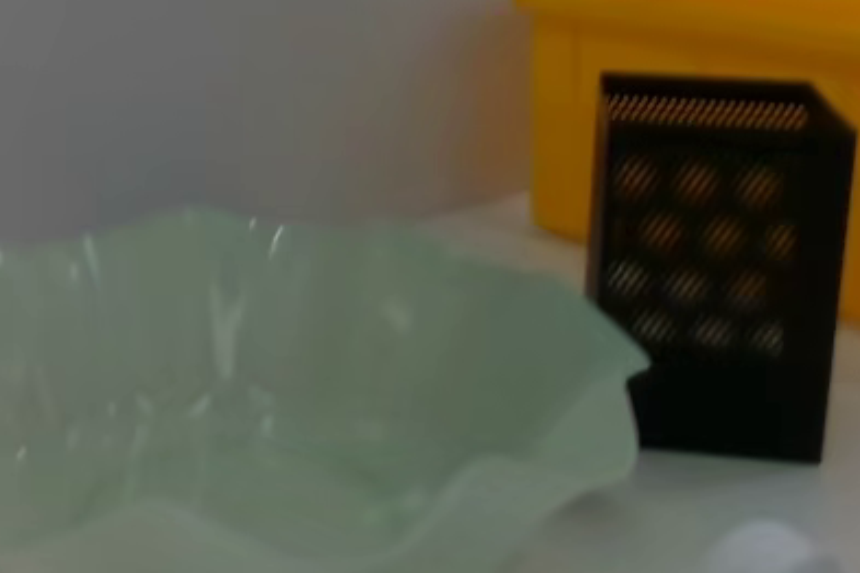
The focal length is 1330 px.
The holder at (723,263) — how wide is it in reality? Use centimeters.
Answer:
In reality, the holder at (723,263) is 7.4cm wide.
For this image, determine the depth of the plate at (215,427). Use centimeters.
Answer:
The range from the camera to the plate at (215,427) is 42.7cm.
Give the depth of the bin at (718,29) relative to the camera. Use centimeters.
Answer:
The estimated depth of the bin at (718,29) from the camera is 54.0cm.
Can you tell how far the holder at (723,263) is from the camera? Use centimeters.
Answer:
The z-distance from the camera to the holder at (723,263) is 40.9cm.
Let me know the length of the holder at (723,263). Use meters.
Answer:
In the real world, the longest dimension of the holder at (723,263) is about 0.127m.
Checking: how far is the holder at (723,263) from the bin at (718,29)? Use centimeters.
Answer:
distance from the holder at (723,263) to the bin at (718,29) is roughly 15.9cm
